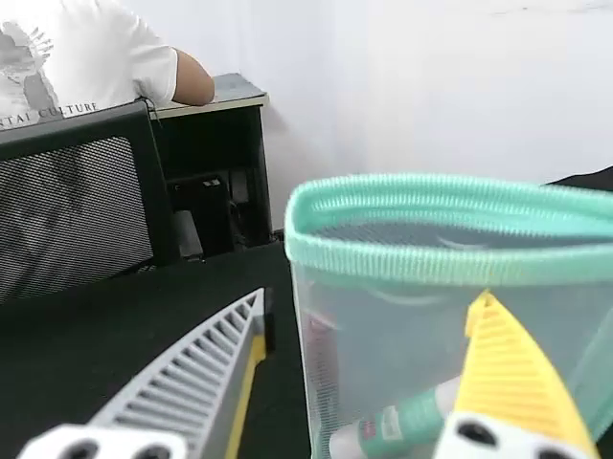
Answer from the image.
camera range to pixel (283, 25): 174.0 centimetres
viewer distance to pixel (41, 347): 38.9 centimetres
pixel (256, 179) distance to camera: 182.7 centimetres
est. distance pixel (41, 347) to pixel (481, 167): 98.5 centimetres
